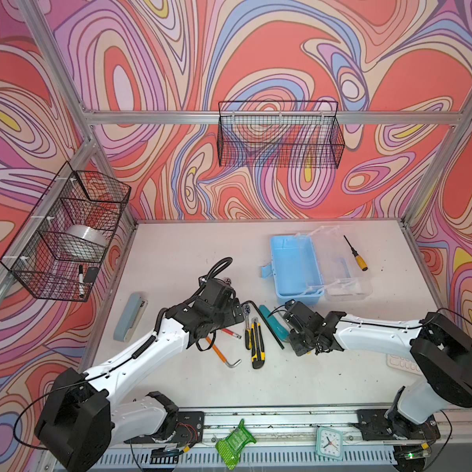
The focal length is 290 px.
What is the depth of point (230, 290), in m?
0.67
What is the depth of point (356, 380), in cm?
83.2
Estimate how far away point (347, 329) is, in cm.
60.1
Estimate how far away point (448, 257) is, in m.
1.02
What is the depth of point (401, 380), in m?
0.84
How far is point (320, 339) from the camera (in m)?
0.64
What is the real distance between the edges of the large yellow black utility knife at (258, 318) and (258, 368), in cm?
15.2
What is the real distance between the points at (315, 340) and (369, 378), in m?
0.31
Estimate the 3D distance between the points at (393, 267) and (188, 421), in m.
0.87
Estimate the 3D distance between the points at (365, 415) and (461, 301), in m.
0.51
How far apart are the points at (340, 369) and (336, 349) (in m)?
0.26
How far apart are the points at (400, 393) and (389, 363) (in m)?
0.18
